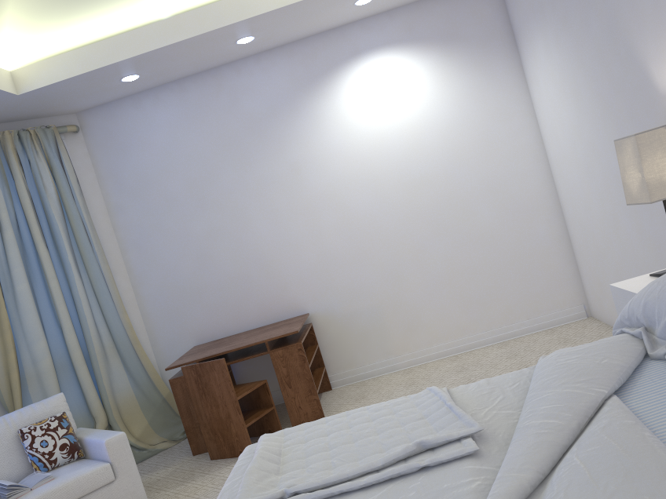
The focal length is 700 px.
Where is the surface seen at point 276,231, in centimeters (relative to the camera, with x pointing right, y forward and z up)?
(-42, 511, 13)

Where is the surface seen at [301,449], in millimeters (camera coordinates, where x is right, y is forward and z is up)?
(-99, 2149, -624)

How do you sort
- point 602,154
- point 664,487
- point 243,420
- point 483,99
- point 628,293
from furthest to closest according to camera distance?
point 483,99
point 243,420
point 602,154
point 628,293
point 664,487

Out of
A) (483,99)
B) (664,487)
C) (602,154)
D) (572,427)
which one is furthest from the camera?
(483,99)

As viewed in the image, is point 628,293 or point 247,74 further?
point 247,74

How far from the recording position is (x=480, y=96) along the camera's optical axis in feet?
16.3

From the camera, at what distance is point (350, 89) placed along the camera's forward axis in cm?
502

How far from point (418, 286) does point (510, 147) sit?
1188 millimetres

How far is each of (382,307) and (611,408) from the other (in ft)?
11.1

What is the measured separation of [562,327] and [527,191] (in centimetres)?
100

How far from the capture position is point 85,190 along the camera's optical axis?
510 centimetres

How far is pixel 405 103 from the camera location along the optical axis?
500cm

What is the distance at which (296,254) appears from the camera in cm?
511

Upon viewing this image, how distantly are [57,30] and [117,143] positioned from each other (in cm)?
103

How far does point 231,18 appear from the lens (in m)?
4.21

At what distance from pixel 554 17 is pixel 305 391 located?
2661mm

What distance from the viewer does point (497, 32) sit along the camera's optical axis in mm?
4938

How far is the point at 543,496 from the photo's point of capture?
1.42 m

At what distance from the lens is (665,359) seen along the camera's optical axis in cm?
211

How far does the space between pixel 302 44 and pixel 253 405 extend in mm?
2553

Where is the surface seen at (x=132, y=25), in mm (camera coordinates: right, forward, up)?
(-1248, 4367, 1392)

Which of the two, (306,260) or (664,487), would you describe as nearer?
(664,487)

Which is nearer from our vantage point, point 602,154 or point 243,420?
point 602,154
